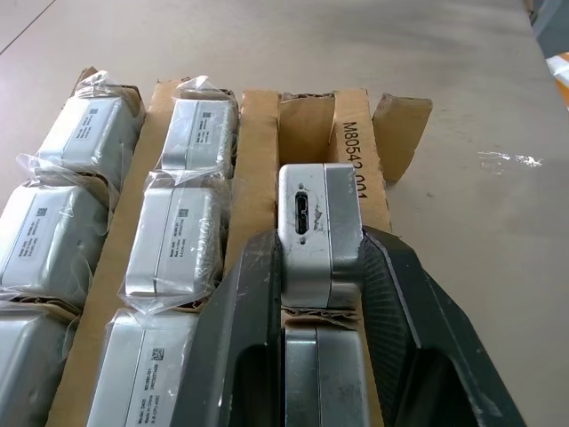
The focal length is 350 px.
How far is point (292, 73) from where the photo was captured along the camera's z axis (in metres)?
0.226

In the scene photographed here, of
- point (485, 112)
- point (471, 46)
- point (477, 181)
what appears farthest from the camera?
point (471, 46)

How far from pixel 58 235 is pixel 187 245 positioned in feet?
0.138

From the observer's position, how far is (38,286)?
10.1cm

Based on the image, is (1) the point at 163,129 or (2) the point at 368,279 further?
(1) the point at 163,129

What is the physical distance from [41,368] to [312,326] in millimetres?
76

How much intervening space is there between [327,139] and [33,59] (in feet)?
0.675

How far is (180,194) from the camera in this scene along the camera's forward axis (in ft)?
0.389

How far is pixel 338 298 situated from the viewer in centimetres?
9.5

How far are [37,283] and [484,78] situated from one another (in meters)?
0.272

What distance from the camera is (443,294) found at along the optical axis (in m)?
0.069

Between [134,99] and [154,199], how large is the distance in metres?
0.063

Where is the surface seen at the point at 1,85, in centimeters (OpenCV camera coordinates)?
(-17.1, -8.0, 20.9)

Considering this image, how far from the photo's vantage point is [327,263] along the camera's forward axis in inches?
3.46

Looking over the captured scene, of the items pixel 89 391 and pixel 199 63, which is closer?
pixel 89 391

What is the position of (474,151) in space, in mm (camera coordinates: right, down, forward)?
(107, -37, 195)

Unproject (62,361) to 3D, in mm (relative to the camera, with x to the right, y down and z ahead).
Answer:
(-65, 43, 102)

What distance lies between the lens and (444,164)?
0.189 meters

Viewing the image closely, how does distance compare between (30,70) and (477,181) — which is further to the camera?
(30,70)

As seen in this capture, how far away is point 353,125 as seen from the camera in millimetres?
152

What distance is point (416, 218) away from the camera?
16.7 centimetres

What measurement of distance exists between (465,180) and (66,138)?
0.611 ft

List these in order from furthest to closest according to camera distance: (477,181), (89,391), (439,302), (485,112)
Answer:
(485,112)
(477,181)
(89,391)
(439,302)
